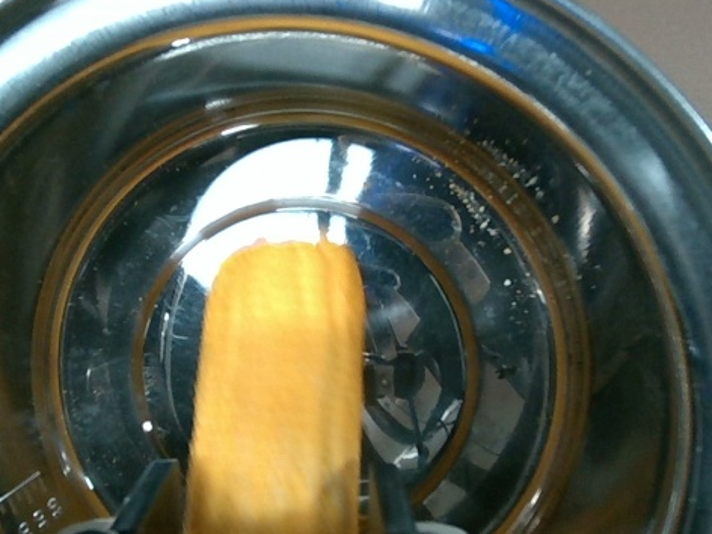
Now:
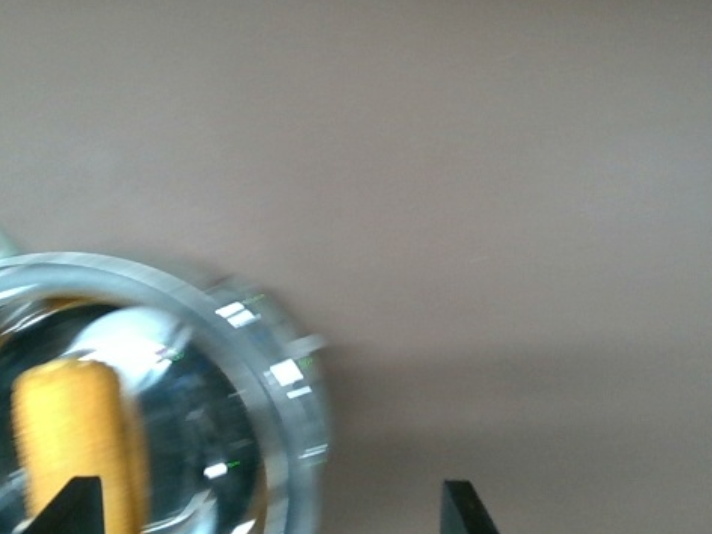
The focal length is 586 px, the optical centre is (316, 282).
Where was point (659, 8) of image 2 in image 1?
out of view
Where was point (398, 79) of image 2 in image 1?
out of view
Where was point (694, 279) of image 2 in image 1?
out of view
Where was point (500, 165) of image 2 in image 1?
out of view
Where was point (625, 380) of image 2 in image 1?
out of view
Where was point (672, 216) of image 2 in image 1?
out of view
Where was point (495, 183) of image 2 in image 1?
out of view
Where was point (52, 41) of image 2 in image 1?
out of view
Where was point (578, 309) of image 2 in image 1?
out of view
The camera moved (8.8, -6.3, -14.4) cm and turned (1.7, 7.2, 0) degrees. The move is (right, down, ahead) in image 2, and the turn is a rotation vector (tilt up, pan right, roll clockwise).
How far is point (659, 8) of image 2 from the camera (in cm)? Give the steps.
Match in image 1: out of view, so can't triangulate
Depth ≈ 42.1 cm
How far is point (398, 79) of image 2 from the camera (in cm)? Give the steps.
Match in image 1: out of view, so can't triangulate
Depth ≈ 41.3 cm
